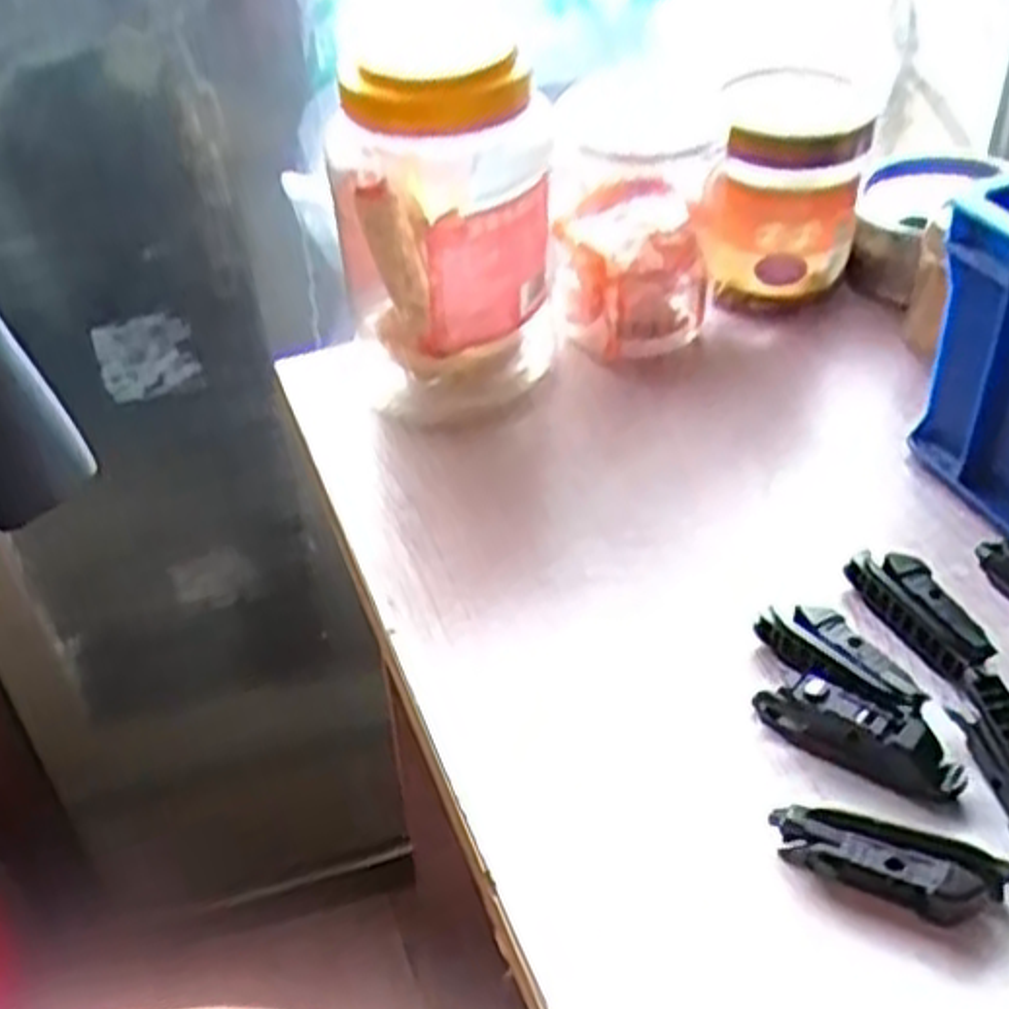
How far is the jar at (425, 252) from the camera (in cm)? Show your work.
Edges: (425, 47), (465, 419)
True size ~ 17.3 cm
Size in pixels = sqrt((465 - 425)**2 + (419 - 47)**2) = 374 px
Focal length ~ 1210 px
Depth = focal length * true size / size in pixels = 1210 * 17.3 / 374 = 56.0 cm
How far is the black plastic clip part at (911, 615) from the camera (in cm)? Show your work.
Edges: (863, 551), (968, 669)
True size ~ 6.3 cm
Size in pixels = sqrt((968 - 863)**2 + (669 - 551)**2) = 158 px
Depth = focal length * true size / size in pixels = 1210 * 6.3 / 158 = 48.2 cm
